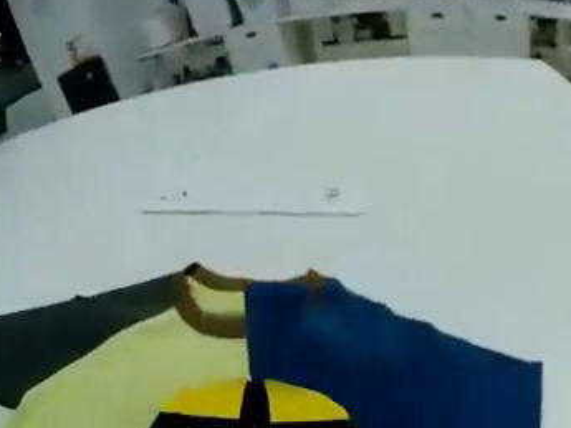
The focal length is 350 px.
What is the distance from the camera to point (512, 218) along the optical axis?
11.67 inches

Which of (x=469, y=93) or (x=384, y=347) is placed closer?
(x=384, y=347)

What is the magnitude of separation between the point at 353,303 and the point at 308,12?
2182 mm

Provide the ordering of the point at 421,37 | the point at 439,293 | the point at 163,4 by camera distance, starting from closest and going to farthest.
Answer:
the point at 439,293 → the point at 421,37 → the point at 163,4

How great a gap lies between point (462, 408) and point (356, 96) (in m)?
0.550

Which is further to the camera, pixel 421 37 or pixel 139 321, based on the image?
pixel 421 37

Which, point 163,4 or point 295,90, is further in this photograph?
point 163,4

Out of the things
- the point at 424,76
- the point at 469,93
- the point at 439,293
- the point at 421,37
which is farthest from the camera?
the point at 421,37

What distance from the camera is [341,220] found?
35.1 centimetres

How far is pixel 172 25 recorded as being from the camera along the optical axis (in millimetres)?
2181

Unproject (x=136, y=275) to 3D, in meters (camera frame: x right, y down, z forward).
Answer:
(-0.157, 0.066, 0.345)

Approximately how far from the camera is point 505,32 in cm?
156.5

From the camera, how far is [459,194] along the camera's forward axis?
34.3 cm

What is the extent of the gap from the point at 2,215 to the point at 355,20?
15.519ft

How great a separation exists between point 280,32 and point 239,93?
1.487 metres

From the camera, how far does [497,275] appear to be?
0.253 metres

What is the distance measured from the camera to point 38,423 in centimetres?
20.3

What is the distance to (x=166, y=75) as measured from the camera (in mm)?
2605

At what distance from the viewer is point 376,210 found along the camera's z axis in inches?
13.85

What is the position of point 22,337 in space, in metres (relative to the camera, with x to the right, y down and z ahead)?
(-0.289, 0.140, 0.292)

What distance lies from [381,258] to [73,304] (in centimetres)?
32.0

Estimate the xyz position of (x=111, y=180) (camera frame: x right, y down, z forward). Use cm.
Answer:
(-30.0, -5.9, 55.5)

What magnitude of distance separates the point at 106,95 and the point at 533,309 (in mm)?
2822
